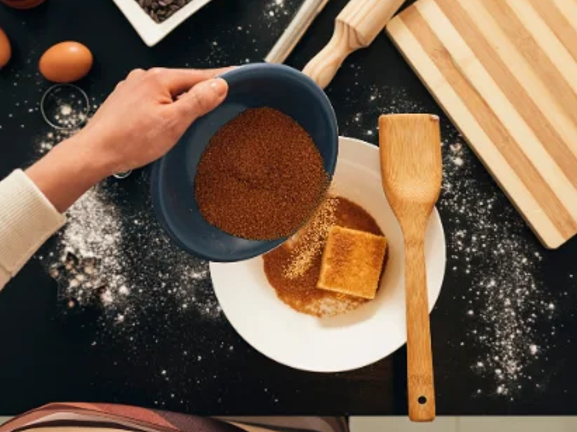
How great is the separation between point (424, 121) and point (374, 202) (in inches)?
5.6

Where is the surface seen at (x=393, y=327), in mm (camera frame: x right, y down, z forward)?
(145, 154, 933)

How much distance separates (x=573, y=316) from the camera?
1026mm

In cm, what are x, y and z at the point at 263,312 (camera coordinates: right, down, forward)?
(-4, 14, 95)

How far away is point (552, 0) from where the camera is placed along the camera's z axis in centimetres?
103

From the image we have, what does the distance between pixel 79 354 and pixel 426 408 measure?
51cm

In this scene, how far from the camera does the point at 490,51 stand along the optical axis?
3.37 feet

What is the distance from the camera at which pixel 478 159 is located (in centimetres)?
103

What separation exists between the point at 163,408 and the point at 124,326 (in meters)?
0.14

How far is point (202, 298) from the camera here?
1014 millimetres

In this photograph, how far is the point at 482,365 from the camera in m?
1.02

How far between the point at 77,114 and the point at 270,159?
34 centimetres

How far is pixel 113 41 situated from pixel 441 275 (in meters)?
0.61

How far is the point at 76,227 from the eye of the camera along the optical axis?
3.33ft

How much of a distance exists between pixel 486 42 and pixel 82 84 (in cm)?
63

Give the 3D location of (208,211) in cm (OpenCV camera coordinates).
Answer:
(-11, -1, 90)

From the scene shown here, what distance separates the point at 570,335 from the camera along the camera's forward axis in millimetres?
1023

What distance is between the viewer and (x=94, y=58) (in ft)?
3.39
